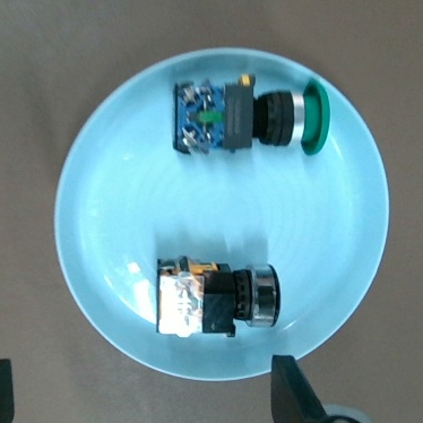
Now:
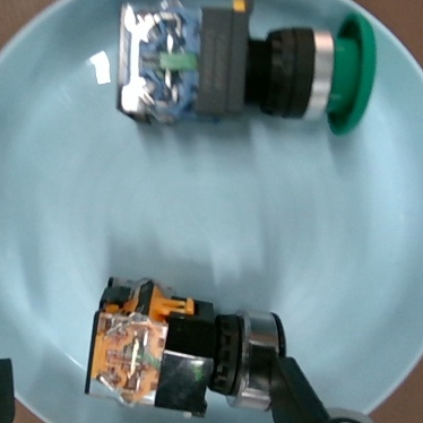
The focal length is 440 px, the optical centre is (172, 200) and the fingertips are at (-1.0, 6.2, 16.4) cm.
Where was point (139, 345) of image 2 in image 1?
[187, 292]
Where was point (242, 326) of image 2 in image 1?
[250, 276]
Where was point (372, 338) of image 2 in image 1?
[336, 283]
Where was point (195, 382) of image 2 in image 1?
[228, 313]
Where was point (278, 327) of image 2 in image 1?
[274, 273]
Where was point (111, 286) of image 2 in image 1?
[160, 263]
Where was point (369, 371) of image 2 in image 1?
[335, 303]
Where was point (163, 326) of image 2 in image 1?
[200, 278]
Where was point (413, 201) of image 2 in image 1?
[357, 195]
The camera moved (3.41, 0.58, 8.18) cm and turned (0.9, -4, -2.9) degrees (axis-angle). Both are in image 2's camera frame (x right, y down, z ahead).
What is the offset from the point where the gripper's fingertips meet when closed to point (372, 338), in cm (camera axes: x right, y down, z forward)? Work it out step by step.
In image 1: (336, 283)
Lens distortion: small
Corrected for the turn = (336, 283) rotated by (-0.9, 4, 2.9) degrees = (368, 302)
Shift in y = 302 - 338 = -36 px
Pixels from centre = 302 - 200 = 102 px
Depth = (focal length * move down - pixels from centre * move ahead) / shift = (440 * 0.58 - 102 * 8.18) / (-36) = (255.2 - 834.36) / (-36) = -579.16 / (-36) = 16.1 cm
Right of the camera = (x - centre x) * depth / focal length = (372 - 172) * 16.1 / 440 = 7.3 cm
Down from the camera = (y - centre y) * depth / focal length = (338 - 200) * 16.1 / 440 = 5.0 cm
Offset = (right, down, depth) - fingertips = (7.3, 5.0, 16.1) - (-1.0, 6.2, 16.4) = (8.3, -1.2, -0.3) cm
Between the fingers? no
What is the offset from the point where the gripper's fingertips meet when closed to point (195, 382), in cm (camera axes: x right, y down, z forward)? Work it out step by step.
In image 1: (228, 313)
Lens distortion: small
Corrected for the turn = (228, 313) rotated by (-0.9, 4, 2.9) degrees = (254, 325)
Shift in x = 254 - 195 = 59 px
Pixels from centre = 254 - 172 = 82 px
Depth = (focal length * move right - pixels from centre * move ahead) / shift = (440 * 3.41 - 82 * 8.18) / 59 = (1500.4 - 670.76) / 59 = 829.64 / 59 = 14.1 cm
Right of the camera = (x - centre x) * depth / focal length = (195 - 172) * 14.1 / 440 = 0.7 cm
Down from the camera = (y - centre y) * depth / focal length = (382 - 200) * 14.1 / 440 = 5.8 cm
Offset = (right, down, depth) - fingertips = (0.7, 5.8, 14.1) - (-1.0, 6.2, 16.4) = (1.7, -0.4, -2.3) cm
Between the fingers? yes
